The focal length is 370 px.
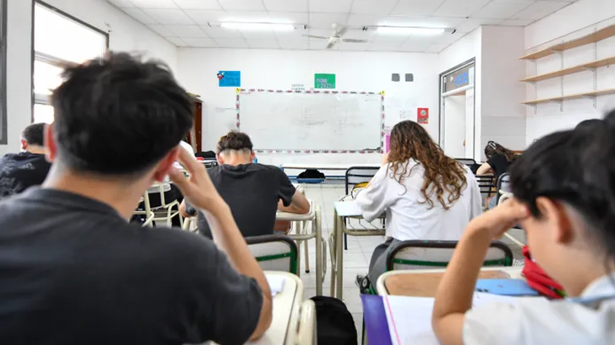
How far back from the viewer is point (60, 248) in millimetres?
433

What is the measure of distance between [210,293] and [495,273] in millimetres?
889

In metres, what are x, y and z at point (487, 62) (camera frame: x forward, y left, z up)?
(5.74, -2.80, 1.72)

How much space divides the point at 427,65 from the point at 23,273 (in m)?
7.80

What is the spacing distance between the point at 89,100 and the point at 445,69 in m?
7.45

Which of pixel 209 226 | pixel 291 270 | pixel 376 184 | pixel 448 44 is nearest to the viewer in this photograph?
pixel 209 226

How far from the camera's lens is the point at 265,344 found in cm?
74

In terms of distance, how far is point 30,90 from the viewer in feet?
11.8

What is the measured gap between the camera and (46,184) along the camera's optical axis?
530 millimetres

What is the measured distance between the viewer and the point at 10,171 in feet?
6.24

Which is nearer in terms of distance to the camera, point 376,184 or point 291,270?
point 291,270

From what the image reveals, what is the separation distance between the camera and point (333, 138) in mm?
7297

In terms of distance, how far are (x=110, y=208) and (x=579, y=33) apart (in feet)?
19.1

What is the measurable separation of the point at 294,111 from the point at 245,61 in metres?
1.36

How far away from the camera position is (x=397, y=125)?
201cm

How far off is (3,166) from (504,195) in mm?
3194

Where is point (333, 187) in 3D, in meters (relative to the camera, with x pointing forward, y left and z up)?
(6.86, -0.49, -0.29)

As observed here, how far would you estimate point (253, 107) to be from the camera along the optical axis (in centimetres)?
719

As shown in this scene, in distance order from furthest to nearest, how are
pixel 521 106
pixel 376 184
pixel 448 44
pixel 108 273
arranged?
pixel 448 44, pixel 521 106, pixel 376 184, pixel 108 273

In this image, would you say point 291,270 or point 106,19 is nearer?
point 291,270

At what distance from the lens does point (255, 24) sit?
581 cm

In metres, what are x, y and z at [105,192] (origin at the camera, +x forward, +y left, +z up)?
(0.53, 0.29, -0.03)

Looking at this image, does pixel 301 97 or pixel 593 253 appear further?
pixel 301 97
